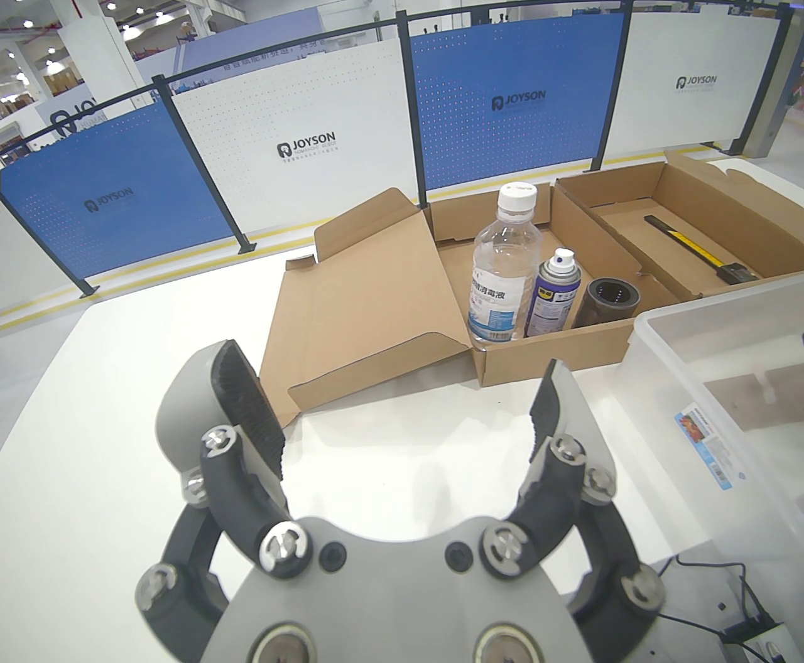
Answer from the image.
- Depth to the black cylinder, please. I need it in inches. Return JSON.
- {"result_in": 11.7}
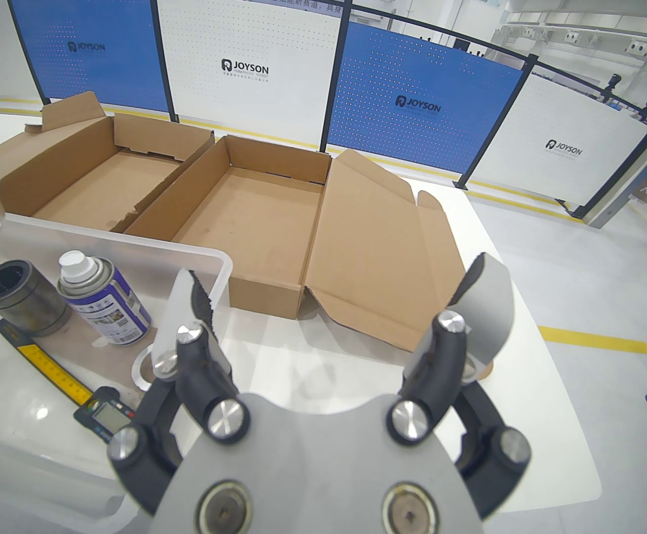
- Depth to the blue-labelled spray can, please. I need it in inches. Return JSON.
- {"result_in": 7.5}
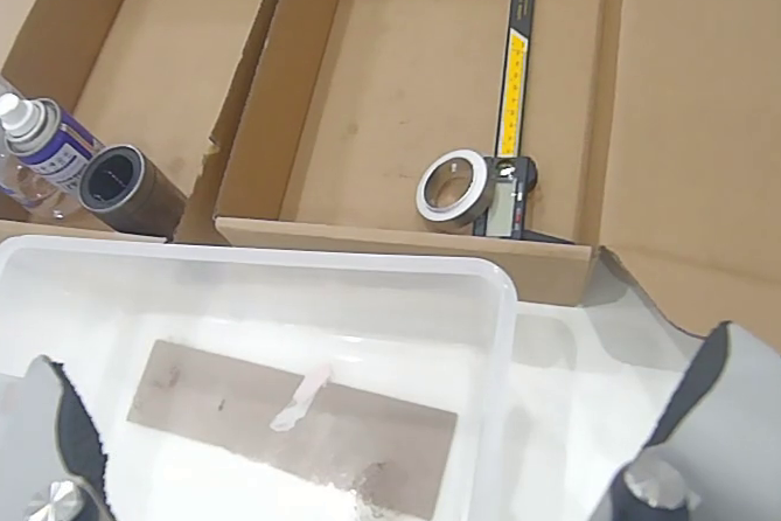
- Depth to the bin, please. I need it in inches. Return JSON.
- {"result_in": 11.3}
